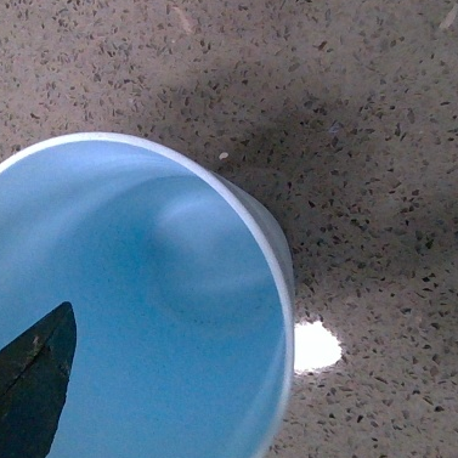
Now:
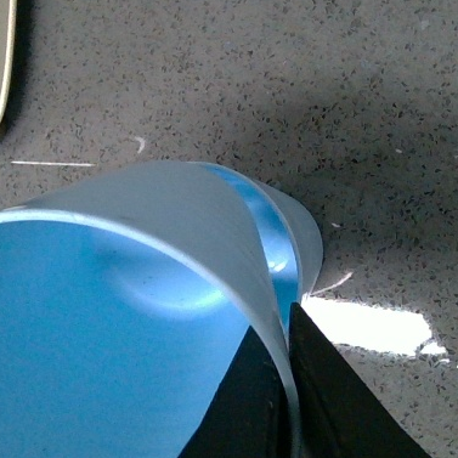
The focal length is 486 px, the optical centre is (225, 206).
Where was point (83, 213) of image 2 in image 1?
moved
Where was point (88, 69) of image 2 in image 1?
out of view
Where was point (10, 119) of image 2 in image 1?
out of view
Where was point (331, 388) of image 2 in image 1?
on the gripper
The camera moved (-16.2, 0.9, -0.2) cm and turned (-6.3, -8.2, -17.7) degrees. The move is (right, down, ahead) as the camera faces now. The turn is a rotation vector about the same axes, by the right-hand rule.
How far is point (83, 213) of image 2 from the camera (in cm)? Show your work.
In image 1: it moved, so can't triangulate
Depth ≈ 7.3 cm
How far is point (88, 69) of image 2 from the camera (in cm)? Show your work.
In image 1: out of view, so can't triangulate
Depth ≈ 28.6 cm
